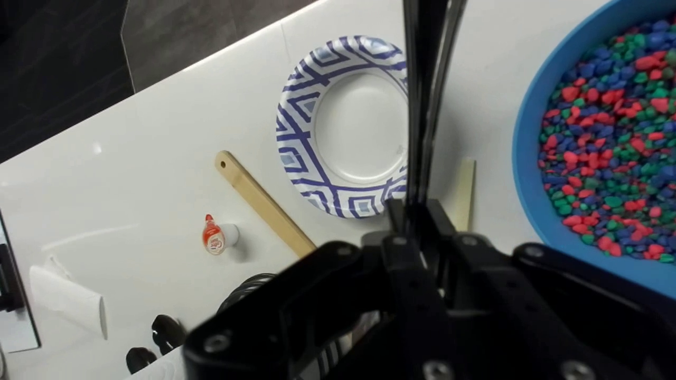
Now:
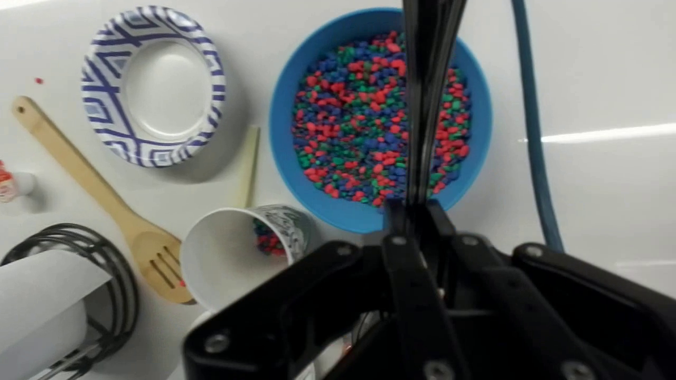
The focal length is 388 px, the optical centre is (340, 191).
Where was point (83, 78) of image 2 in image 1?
[278, 128]
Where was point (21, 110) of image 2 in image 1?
[223, 164]
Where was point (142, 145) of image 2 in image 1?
[339, 193]
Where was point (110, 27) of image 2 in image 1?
[299, 70]
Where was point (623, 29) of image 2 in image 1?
out of view
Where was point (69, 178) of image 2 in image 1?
[267, 228]
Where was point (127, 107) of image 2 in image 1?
[318, 152]
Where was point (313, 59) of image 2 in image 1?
[573, 62]
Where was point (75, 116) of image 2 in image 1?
[270, 166]
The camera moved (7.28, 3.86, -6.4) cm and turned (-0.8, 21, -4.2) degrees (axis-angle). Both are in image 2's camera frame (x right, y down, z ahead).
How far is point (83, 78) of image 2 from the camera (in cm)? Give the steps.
Same point in image 1: (278, 128)
Lens distortion: small
With the camera's turn undone = (278, 128) rotated by (0.8, -21, 4.2) degrees = (121, 102)
Shift in x = 121 - 83 = 38 px
Pixels from centre = 121 - 340 = -219 px
Depth = (focal length * move right - pixels from centre * move ahead) / shift = (388 * 7.28 - (-219) * (-6.4)) / 38 = (2824.64 - 1401.6) / 38 = 1423.04 / 38 = 37.4 cm
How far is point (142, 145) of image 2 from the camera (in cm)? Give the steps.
Same point in image 1: (339, 193)
Lens distortion: small
With the camera's turn undone = (339, 193) rotated by (0.8, -21, 4.2) degrees = (190, 182)
Shift in x = 190 - 142 = 48 px
Pixels from centre = 190 - 340 = -150 px
Depth = (focal length * move right - pixels from centre * move ahead) / shift = (388 * 7.28 - (-150) * (-6.4)) / 48 = (2824.64 - 960) / 48 = 1864.64 / 48 = 38.8 cm
